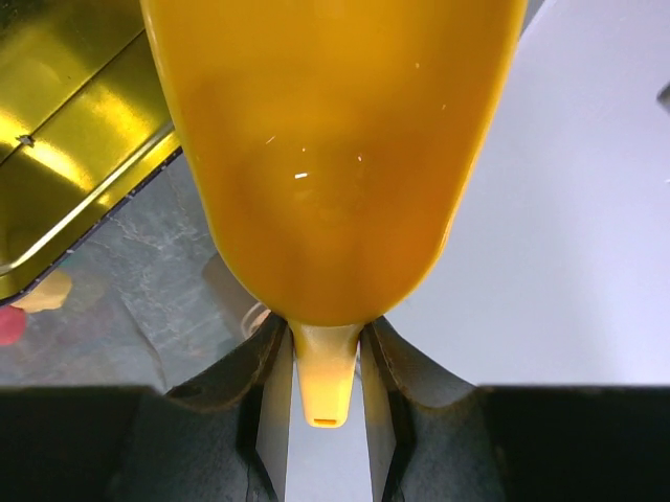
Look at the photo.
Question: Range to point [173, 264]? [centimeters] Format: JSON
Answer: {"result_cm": 27.9}

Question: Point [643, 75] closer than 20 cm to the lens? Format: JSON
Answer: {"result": false}

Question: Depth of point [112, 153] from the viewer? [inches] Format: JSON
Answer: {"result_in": 5.8}

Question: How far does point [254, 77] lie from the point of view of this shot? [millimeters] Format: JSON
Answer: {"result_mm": 90}

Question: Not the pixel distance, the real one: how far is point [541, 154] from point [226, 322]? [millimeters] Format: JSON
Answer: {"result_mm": 388}

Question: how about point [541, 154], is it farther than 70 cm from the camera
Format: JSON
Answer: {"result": false}

